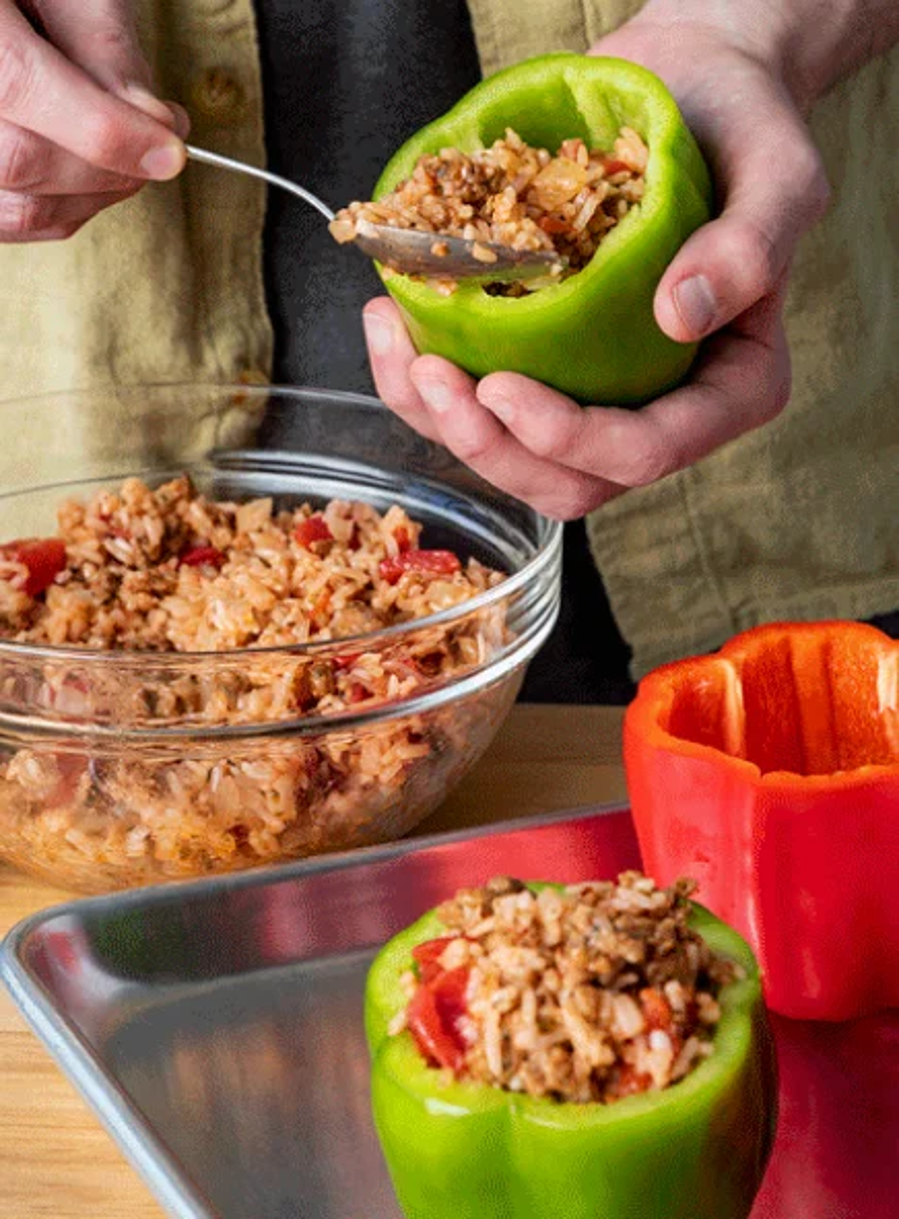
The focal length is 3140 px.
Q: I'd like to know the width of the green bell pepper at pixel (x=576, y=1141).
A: Approx. 9 cm.
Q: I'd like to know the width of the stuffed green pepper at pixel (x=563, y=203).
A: Approx. 9 cm.
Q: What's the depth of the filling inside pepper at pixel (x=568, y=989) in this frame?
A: Approx. 68 cm.
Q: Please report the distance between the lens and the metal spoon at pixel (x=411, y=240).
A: Approx. 81 cm.
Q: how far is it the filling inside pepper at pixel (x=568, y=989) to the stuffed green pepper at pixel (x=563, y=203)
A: Approx. 23 cm.
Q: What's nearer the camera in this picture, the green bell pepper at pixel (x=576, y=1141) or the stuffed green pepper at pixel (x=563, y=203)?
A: The green bell pepper.
